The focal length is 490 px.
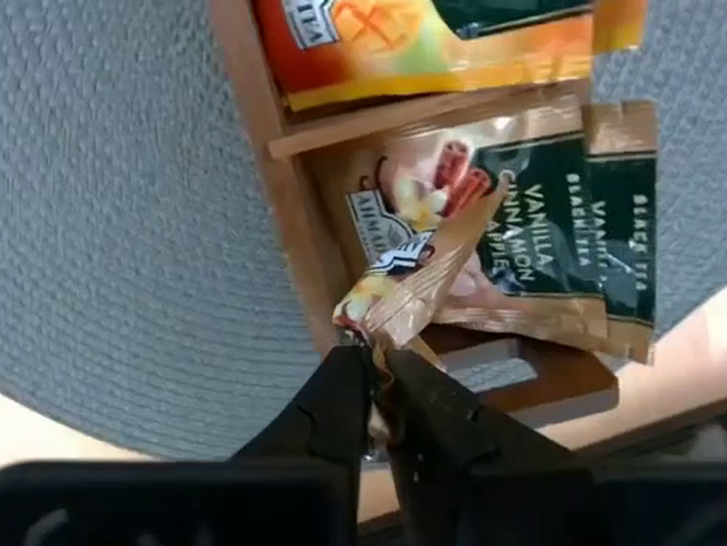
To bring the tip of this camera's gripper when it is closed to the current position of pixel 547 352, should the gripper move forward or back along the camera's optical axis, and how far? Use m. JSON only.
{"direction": "forward", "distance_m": 0.034}

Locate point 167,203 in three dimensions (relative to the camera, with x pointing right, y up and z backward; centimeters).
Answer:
(-6.7, 2.3, -16.1)

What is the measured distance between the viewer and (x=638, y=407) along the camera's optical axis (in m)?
0.212

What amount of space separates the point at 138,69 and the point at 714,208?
19.9 centimetres

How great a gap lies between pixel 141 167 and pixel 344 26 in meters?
0.086

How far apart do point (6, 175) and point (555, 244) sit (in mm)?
169

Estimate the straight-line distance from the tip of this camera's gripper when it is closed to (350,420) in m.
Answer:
0.041

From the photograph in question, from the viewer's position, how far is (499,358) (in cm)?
14.4

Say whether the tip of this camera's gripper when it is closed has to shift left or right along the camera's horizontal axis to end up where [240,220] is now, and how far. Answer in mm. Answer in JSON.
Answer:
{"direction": "left", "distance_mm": 44}

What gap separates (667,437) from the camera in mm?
213

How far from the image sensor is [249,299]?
6.96 inches

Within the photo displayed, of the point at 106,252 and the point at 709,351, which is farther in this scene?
the point at 709,351

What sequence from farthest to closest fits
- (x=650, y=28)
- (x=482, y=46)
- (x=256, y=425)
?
(x=256, y=425) > (x=650, y=28) > (x=482, y=46)

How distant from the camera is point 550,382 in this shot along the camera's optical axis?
0.452ft

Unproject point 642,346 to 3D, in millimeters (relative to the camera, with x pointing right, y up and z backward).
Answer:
(72, -19, -133)

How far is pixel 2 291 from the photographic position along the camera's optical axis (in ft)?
0.543

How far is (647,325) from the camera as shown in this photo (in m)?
0.131

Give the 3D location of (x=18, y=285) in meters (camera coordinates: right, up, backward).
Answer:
(-0.124, -0.005, -0.165)

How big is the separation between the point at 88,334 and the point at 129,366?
1.9 cm

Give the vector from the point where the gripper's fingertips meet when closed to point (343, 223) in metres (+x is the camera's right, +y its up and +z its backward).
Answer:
(-0.007, 0.032, -0.019)

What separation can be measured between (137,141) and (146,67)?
0.023m

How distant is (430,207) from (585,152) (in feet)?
0.120

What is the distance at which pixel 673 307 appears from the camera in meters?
0.195

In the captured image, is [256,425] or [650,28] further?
[256,425]

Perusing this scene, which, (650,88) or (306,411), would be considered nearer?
(306,411)

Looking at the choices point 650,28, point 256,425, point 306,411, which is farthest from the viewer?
point 256,425

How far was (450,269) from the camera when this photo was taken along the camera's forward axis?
118 millimetres
